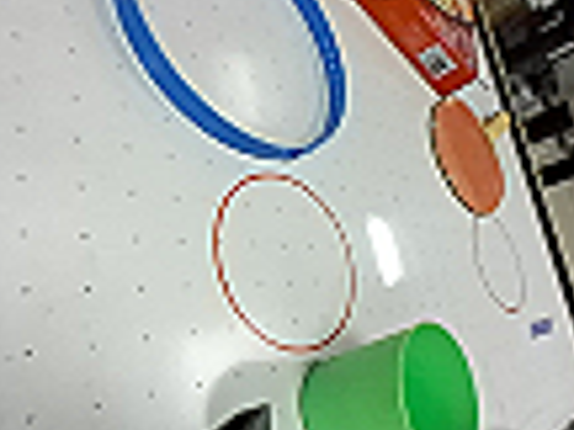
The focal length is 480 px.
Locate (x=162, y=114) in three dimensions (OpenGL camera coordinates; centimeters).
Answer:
(-7.5, 6.1, -30.3)

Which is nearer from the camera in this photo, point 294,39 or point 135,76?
point 135,76

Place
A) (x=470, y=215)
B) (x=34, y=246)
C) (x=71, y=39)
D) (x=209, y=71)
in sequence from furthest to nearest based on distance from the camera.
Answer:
(x=470, y=215) > (x=209, y=71) > (x=71, y=39) > (x=34, y=246)

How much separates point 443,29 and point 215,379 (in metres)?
0.48

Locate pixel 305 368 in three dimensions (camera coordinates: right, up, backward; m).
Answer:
(0.012, -0.099, -0.309)

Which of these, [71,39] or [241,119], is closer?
[71,39]

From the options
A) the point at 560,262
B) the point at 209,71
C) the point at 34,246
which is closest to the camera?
the point at 34,246

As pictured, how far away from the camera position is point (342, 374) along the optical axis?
274mm

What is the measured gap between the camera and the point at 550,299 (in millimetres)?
646

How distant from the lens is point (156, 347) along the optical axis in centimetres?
25.0

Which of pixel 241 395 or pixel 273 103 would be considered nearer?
pixel 241 395

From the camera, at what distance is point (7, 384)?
20.4cm

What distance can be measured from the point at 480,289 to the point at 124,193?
0.40 meters

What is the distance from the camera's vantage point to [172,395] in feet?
0.81

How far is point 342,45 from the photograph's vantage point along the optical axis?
48.8 cm

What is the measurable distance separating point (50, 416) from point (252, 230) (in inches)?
6.00

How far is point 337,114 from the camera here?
408 millimetres

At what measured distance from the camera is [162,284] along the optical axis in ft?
0.87

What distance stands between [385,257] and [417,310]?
0.189 ft

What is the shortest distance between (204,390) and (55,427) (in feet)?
0.23

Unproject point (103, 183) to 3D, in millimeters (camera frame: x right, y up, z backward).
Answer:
(-94, 16, -262)

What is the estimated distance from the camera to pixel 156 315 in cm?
25.5

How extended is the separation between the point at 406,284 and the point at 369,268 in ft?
0.17
